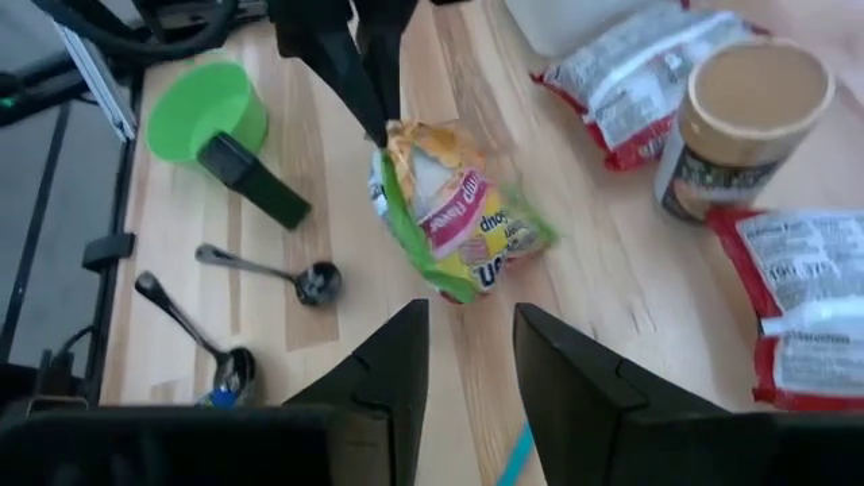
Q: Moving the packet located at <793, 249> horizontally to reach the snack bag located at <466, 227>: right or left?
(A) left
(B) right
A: (A)
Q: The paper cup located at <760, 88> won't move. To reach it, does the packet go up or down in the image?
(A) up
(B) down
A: (A)
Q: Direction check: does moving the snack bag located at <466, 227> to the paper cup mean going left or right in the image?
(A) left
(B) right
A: (B)
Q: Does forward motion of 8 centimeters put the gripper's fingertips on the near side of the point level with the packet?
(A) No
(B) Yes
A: (B)
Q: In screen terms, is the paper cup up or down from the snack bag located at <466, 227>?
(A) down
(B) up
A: (B)
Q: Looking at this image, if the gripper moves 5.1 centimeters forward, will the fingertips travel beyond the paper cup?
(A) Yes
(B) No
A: (B)
